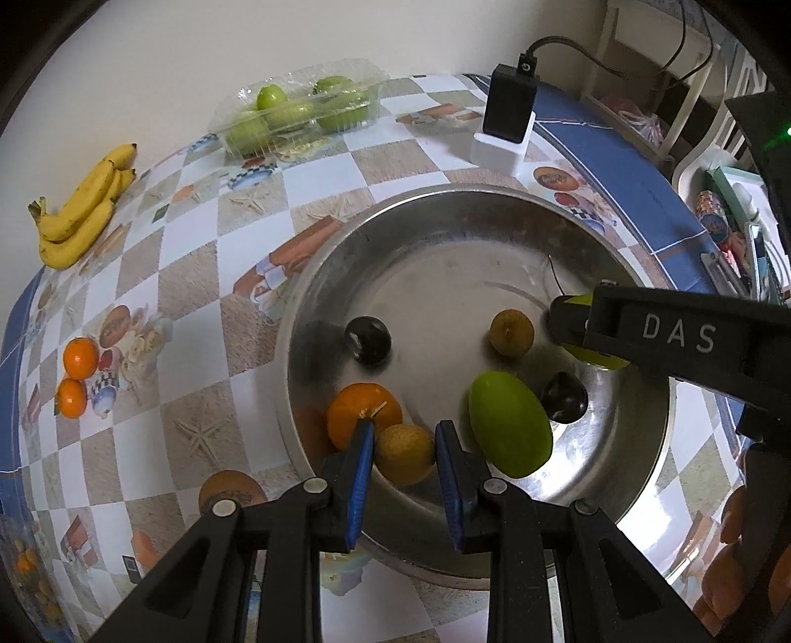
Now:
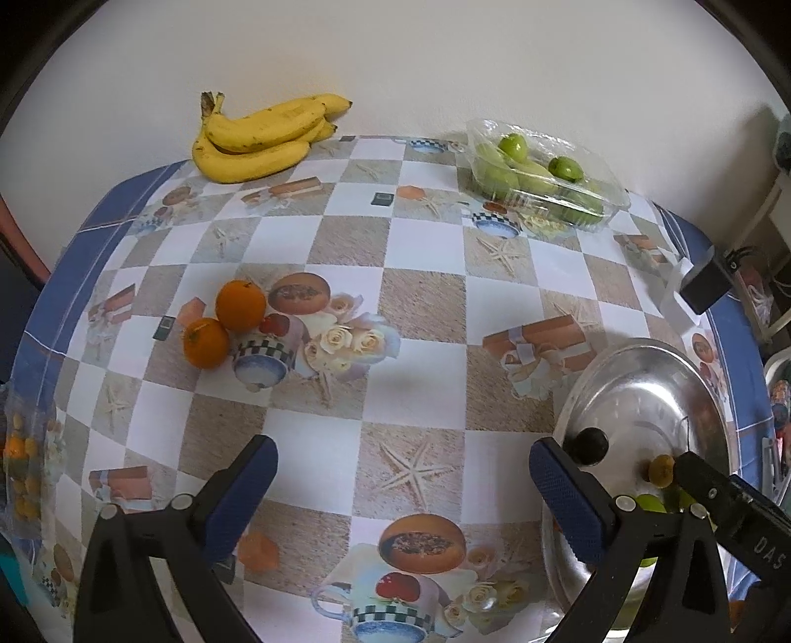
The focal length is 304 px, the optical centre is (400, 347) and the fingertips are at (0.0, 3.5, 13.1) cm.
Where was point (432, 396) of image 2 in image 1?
[200, 360]
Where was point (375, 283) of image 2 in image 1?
[154, 287]
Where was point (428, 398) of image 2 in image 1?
[198, 362]
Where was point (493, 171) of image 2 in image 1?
[234, 133]
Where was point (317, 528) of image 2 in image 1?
[162, 511]
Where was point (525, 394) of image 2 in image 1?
[279, 317]
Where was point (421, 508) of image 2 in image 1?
[216, 467]
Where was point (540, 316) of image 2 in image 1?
[290, 235]
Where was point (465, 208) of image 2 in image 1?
[224, 179]
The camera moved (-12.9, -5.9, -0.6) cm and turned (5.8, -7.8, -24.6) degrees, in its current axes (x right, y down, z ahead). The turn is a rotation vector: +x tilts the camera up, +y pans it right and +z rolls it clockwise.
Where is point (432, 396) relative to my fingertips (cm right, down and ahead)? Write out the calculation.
Same point in image 1: (200, 360)
Lens distortion: too large to triangulate
Depth by eye ≈ 19.8 cm
Right of the camera = (x - centre x) × depth / focal length = (432 - 400) × 19.8 / 304 = 2.1 cm
Down from the camera = (y - centre y) × depth / focal length = (396 - 347) × 19.8 / 304 = 3.2 cm
Offset = (right, down, depth) - fingertips = (2.1, 3.2, 19.8) - (0.0, 3.5, 13.1) = (2.1, -0.3, 6.7) cm
Would closing now pinch that exact spot? no
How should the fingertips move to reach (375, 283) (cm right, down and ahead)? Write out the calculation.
Same point in image 1: (154, 287)
Lens distortion: too large to triangulate
Depth by eye ≈ 23.5 cm
Right of the camera ≈ -2.0 cm
Down from the camera ≈ -5.1 cm
Offset = (right, down, depth) - fingertips = (-2.0, -5.1, 23.5) - (0.0, 3.5, 13.1) = (-2.0, -8.6, 10.4) cm
Would closing now pinch that exact spot? no
